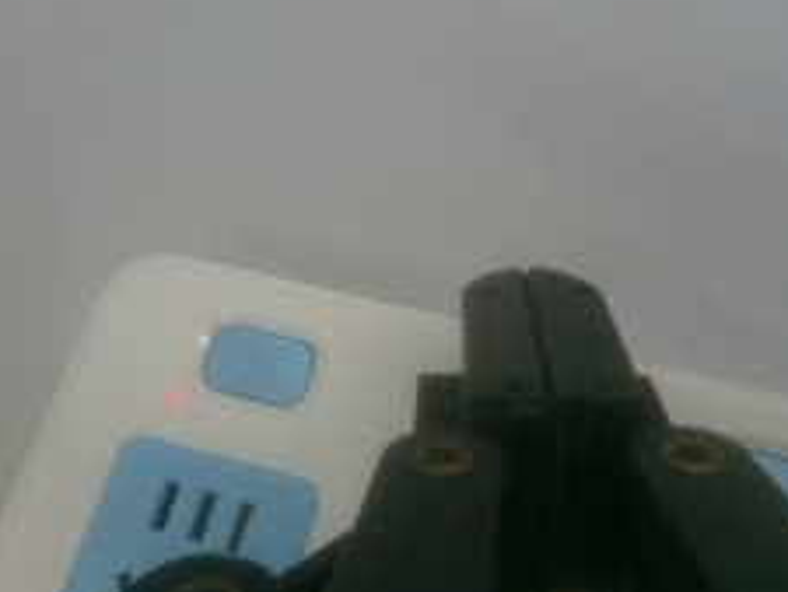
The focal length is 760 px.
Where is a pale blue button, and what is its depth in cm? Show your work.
Location: (260, 359)
Opposite edges: (207, 352), (309, 377)
Span in pixels = √((309 - 207)² + (377 - 352)²) = 105 px
True span ≈ 1.8 cm
Depth = focal length · true span / span in pixels = 760 · 1.8 / 105 = 13.0 cm
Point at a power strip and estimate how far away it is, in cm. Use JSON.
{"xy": [232, 404], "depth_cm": 12.2}
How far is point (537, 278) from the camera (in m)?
0.12
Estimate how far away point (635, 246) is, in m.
0.16
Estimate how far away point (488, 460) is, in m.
0.07
